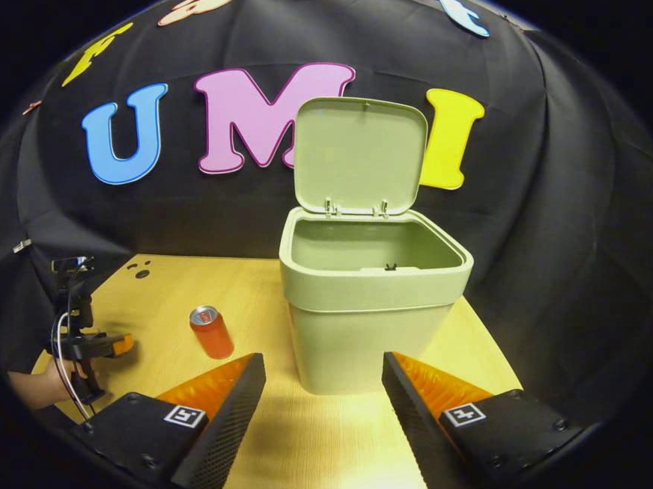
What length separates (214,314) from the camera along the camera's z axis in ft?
1.188

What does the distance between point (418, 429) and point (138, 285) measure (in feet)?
2.632

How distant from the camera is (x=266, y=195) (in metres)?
0.574

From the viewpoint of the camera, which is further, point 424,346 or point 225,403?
point 424,346

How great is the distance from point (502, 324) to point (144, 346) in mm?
1069

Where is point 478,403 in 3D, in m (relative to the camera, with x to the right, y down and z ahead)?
(0.062, 0.070, 0.060)

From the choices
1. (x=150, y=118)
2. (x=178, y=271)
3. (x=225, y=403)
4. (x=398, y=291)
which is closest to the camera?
(x=225, y=403)

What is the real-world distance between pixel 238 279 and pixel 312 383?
43.7 centimetres

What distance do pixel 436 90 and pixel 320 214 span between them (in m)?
0.438

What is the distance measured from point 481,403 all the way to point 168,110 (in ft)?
2.302

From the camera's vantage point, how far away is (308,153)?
1.049 ft

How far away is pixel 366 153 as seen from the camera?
1.066 feet

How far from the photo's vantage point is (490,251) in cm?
68.2

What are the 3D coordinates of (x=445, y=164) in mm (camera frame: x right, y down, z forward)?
(295, -231, 516)

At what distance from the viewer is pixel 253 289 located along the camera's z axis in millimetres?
610

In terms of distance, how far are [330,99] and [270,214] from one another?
0.399 m

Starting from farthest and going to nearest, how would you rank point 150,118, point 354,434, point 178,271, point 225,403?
point 178,271 → point 150,118 → point 354,434 → point 225,403

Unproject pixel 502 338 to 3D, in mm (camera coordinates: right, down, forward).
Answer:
(638, 368, 623)

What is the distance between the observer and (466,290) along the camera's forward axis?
2.619 ft

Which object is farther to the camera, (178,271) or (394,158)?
(178,271)

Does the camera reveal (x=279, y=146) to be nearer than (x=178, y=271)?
Yes

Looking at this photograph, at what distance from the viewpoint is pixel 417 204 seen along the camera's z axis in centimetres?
59.5

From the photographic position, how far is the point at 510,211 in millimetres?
585
